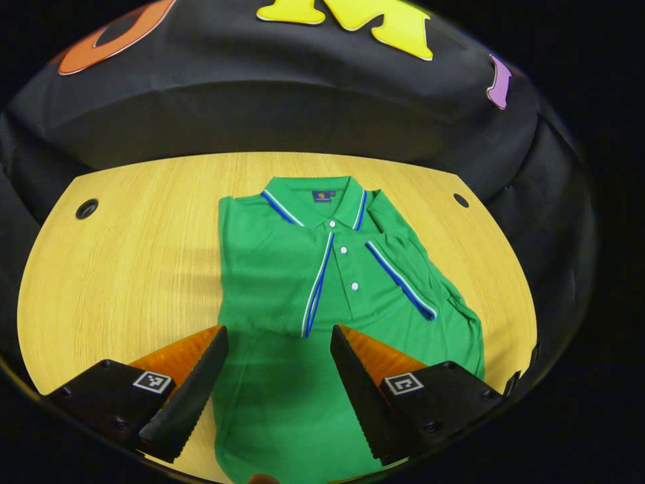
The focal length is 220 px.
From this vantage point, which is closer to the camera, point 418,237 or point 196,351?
point 196,351

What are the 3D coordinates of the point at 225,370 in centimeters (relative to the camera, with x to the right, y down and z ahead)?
(-8.7, 14.2, 15.7)

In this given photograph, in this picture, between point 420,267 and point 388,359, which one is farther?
point 420,267

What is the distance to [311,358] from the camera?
18.6 centimetres

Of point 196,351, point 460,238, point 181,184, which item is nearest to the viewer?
point 196,351

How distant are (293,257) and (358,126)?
340 millimetres

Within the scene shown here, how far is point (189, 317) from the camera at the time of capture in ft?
0.593

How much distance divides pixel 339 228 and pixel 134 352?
12.35 inches

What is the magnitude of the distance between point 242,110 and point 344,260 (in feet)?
1.092

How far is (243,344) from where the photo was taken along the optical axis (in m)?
0.179

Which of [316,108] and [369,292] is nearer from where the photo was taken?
[369,292]

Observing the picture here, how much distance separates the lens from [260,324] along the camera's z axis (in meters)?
0.196

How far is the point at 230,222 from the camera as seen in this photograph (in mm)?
268

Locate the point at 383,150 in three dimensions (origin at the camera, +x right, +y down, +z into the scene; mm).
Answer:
(153, -244, 460)

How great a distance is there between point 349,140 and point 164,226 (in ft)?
1.307

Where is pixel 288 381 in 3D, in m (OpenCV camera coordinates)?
(-0.026, 0.153, 0.166)

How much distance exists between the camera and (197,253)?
0.230 metres

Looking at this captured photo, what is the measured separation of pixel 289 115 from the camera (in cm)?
33.1

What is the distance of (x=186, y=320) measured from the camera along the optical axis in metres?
0.177

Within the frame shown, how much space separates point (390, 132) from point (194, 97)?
405mm

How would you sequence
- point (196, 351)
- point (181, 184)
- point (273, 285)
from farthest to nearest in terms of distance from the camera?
point (181, 184), point (273, 285), point (196, 351)

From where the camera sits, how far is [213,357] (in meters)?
0.098

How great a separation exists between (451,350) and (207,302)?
12.53 inches
